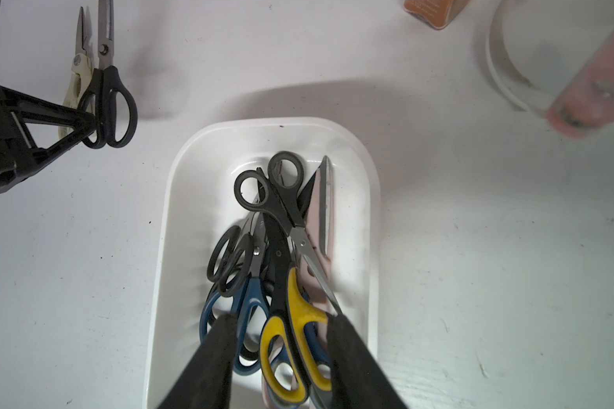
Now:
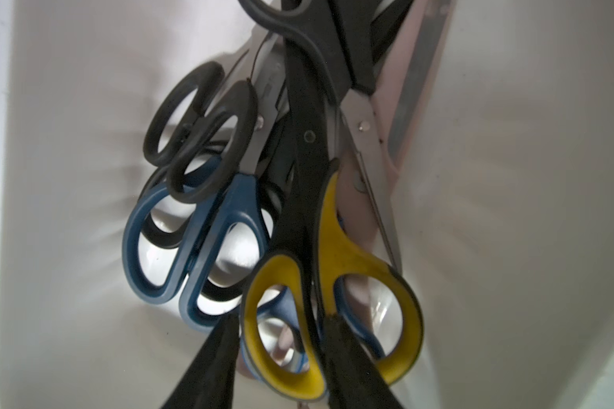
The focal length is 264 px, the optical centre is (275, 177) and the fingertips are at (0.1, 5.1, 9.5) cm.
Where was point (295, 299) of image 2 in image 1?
[280, 339]
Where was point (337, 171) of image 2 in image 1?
[296, 267]
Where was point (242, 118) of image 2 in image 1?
[248, 250]
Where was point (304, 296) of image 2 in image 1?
[288, 339]
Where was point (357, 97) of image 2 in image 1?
[297, 230]
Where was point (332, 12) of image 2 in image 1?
[279, 197]
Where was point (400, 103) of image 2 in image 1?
[320, 227]
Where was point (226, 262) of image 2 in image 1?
[254, 335]
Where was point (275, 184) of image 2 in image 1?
[269, 281]
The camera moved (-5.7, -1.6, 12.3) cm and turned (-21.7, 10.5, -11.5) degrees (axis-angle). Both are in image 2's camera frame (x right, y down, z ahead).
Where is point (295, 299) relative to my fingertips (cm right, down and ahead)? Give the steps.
Same point in image 1: (280, 339)
Lens distortion: small, but non-square pixels can throw off triangulation
Estimated depth ≈ 10.3 cm
Right of the camera ≈ 0.8 cm
Down from the camera ≈ 4.4 cm
From the fingertips = (right, down, depth) − fingertips = (0.8, 4.4, 10.3) − (0.1, 5.1, 9.5) = (0.7, -0.7, 0.8) cm
Between the fingers? maybe
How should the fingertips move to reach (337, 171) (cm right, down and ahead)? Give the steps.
Same point in image 1: (296, 267)
Lens distortion: small
With the camera's turn undone = (296, 267) rotated by (21.7, -10.5, 11.5) degrees = (240, 162)
Parallax in x = 240 − 337 = -97 px
Pixels from centre = 240 − 275 = -35 px
Depth = (focal length × move right − pixels from centre × move ahead) / parallax = (264 × (-5.7) − (-35) × 12.3) / (-97) = (-1504.8 − (-430.5)) / (-97) = -1074.3 / (-97) = 11.1 cm
Right of the camera = (x − centre x) × depth / focal length = (337 − 275) × 11.1 / 264 = 2.6 cm
Down from the camera = (y − centre y) × depth / focal length = (171 − 177) × 11.1 / 264 = -0.3 cm
From the fingertips = (right, down, depth) − fingertips = (2.6, -0.3, 11.1) − (0.1, 5.1, 9.5) = (2.5, -5.4, 1.6) cm
Between the fingers? no
